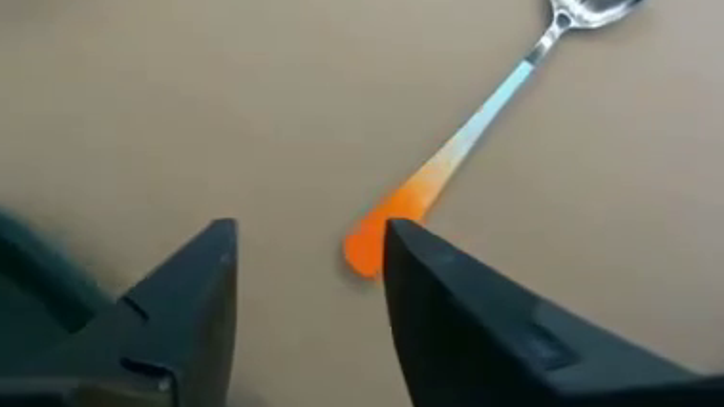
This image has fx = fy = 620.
In camera coordinates, the point at (241,132) has a depth of 24.4 centimetres.
The distance between the lens and the point at (75,14) is 24.6 centimetres.
The point at (642,241) sits 24.7 centimetres from the camera.
The camera is separated from the point at (212,201) by 24.0 centimetres.
Judging by eye, the point at (335,188) is 24.3 centimetres from the camera.
